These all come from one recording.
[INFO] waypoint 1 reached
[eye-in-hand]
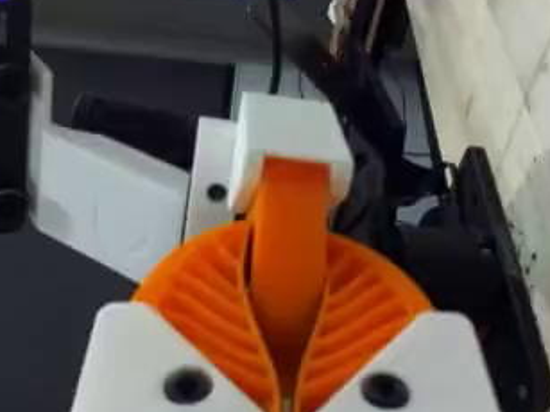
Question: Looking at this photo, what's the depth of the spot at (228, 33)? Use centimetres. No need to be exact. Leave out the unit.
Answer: 343

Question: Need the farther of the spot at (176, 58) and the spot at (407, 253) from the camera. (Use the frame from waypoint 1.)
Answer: spot at (176, 58)

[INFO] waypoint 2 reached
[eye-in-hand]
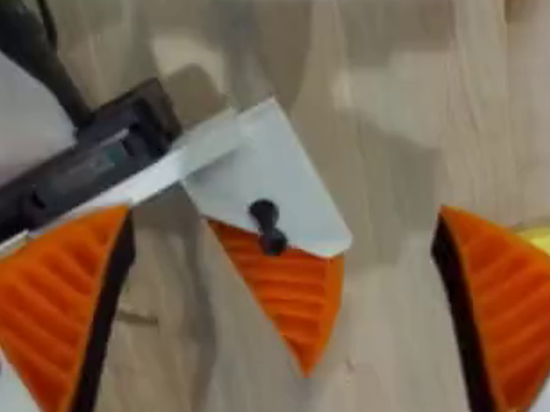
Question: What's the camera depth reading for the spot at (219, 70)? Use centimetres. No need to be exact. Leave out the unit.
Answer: 37

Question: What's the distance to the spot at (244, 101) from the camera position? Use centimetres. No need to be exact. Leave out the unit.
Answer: 38

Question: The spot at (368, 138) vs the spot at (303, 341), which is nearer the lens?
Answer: spot at (303, 341)

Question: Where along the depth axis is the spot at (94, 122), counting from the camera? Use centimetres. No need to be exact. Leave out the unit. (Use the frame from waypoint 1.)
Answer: 34

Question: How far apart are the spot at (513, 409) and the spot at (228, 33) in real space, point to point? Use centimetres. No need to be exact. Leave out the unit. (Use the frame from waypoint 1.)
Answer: 325

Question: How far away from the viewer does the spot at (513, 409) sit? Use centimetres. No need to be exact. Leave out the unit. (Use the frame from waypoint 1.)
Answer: 37

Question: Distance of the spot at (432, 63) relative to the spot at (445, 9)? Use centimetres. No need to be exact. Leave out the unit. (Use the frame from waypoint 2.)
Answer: 3

